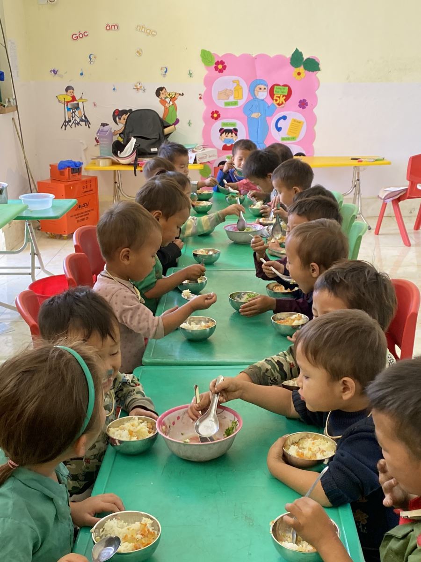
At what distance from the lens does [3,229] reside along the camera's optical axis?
539 cm

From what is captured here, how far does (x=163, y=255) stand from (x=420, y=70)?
16.6 ft

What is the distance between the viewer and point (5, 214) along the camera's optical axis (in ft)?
11.0

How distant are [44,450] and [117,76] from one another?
19.1 ft

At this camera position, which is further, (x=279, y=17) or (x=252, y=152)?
(x=279, y=17)

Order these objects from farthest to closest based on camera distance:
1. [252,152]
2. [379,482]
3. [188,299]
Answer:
[252,152] > [188,299] > [379,482]

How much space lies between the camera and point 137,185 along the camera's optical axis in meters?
6.57

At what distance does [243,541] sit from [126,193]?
5889mm

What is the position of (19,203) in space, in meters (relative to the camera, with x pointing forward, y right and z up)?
(3.82, -1.30, 0.53)

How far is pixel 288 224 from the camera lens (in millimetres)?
2637

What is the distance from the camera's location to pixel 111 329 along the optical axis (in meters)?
1.47

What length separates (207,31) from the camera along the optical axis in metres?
6.08

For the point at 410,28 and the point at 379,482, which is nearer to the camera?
the point at 379,482

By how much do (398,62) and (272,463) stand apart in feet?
20.3

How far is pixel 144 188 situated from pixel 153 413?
142cm

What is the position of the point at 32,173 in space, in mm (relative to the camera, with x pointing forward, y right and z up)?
(6281, -2005, 1201)

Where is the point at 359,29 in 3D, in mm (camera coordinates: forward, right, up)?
(6168, 1638, 2773)

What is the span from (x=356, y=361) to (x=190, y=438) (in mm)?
456

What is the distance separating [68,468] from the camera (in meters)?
1.41

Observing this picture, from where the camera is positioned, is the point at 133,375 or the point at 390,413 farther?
the point at 133,375

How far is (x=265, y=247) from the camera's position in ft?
8.37

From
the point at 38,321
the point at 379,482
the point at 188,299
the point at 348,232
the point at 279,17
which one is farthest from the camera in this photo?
the point at 279,17

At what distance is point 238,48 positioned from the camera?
616cm
